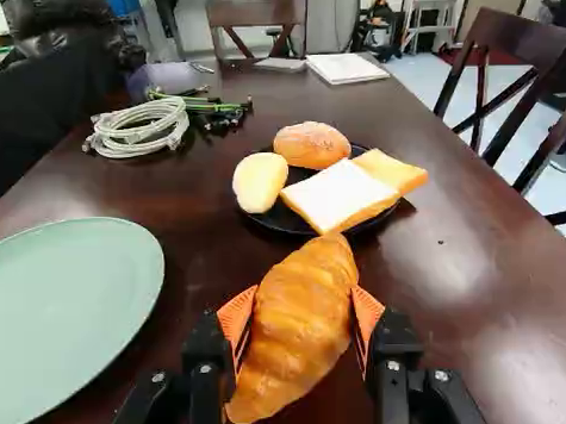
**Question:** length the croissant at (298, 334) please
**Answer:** 11.4 centimetres

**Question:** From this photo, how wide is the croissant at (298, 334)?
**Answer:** 5.6 centimetres

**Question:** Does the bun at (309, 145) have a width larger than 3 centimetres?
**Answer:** Yep

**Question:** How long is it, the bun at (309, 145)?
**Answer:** 12.0 centimetres

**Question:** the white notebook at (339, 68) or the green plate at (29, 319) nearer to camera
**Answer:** The green plate

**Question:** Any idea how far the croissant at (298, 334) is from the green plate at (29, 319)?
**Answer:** 29.8 centimetres

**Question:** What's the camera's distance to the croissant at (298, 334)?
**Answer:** 15.2 centimetres

